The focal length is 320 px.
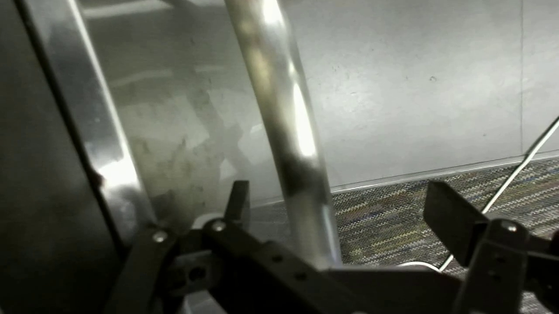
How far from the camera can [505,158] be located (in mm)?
944

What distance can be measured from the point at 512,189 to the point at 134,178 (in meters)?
1.155

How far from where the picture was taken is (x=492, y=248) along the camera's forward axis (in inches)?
3.84

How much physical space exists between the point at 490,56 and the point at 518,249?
93.3cm

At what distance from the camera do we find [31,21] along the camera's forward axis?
91 millimetres

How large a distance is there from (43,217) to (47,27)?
2.13 inches

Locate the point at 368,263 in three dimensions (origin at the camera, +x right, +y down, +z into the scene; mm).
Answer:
(297, 359, 1077)

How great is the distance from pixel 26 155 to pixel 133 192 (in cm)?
3.4

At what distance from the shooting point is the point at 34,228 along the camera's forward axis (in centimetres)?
8.2

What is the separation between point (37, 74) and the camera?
9.1 centimetres

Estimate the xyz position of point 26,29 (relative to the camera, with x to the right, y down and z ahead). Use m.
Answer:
(-0.071, -0.036, 0.091)

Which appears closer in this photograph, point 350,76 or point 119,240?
point 119,240

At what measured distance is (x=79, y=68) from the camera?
97mm

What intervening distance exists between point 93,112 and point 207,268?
0.064 m

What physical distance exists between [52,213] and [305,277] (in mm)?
71

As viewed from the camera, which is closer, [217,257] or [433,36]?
[217,257]

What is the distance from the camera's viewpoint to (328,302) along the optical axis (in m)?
0.074

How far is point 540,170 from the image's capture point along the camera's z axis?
0.953 meters

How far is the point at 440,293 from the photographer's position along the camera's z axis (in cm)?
8.7

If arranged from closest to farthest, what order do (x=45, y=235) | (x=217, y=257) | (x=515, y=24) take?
(x=45, y=235) < (x=217, y=257) < (x=515, y=24)

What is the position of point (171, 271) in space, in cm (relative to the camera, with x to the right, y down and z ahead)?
(-3.3, 3.5, 9.7)

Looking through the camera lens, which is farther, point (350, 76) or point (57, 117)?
point (350, 76)

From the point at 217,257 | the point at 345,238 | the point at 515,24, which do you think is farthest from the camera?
the point at 345,238
